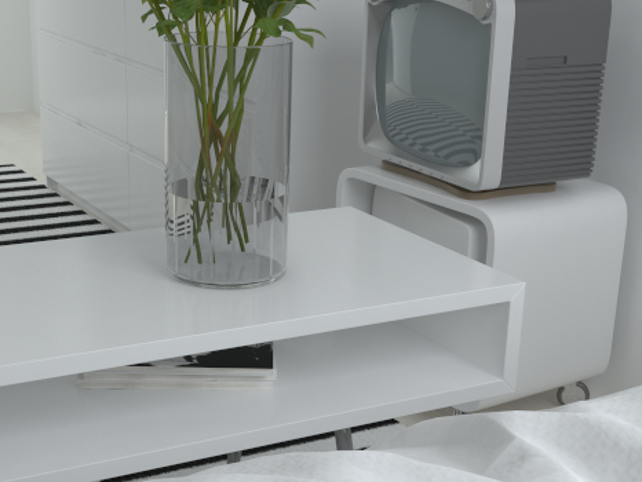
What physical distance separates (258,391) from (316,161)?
1.35 m

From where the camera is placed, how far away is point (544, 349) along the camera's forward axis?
2323mm

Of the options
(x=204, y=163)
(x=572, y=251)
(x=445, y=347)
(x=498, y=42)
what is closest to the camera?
(x=204, y=163)

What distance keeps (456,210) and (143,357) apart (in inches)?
38.9

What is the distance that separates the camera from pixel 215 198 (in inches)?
60.4

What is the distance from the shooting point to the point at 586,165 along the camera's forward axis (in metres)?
2.29

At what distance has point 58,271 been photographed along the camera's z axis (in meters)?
1.62

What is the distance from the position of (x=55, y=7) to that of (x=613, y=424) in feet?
12.3

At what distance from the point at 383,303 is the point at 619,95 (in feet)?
3.52

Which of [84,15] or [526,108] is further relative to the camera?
[84,15]

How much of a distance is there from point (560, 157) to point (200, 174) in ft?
3.05

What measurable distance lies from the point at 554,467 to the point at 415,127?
2.06 meters

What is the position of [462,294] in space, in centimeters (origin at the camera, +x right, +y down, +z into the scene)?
(18, 7, 159)

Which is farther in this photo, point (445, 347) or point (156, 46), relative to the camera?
point (156, 46)

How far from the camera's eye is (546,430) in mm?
355

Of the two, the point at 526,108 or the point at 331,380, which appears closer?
the point at 331,380

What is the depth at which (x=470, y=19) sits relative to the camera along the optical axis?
2.20 meters

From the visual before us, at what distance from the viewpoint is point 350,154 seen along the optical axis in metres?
2.94

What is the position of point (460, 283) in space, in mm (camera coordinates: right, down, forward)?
(186, 57, 1634)

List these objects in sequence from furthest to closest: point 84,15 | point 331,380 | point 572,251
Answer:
point 84,15 > point 572,251 > point 331,380

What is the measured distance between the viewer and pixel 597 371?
8.02 feet

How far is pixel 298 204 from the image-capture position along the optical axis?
2.89 meters

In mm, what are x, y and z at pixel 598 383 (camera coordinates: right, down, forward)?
(578, 298, 2545)
